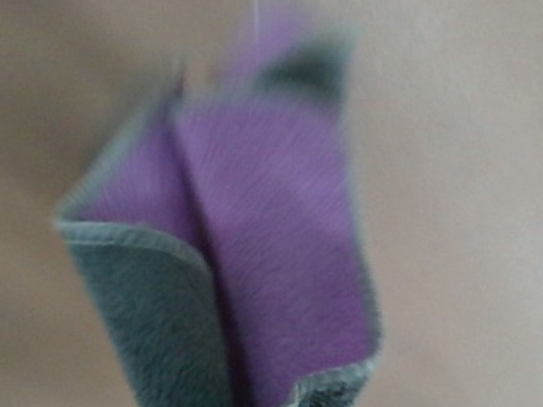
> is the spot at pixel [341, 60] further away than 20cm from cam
yep
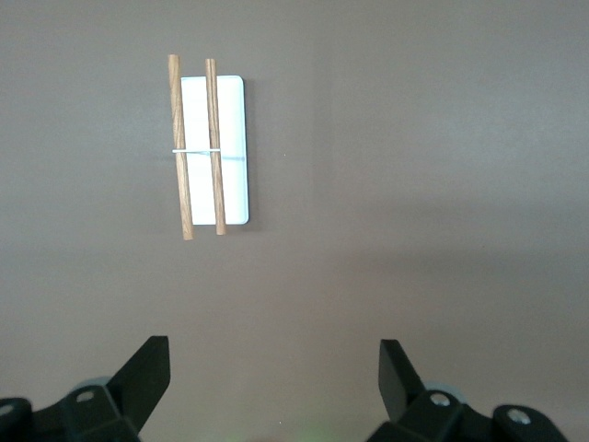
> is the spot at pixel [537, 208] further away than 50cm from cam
yep
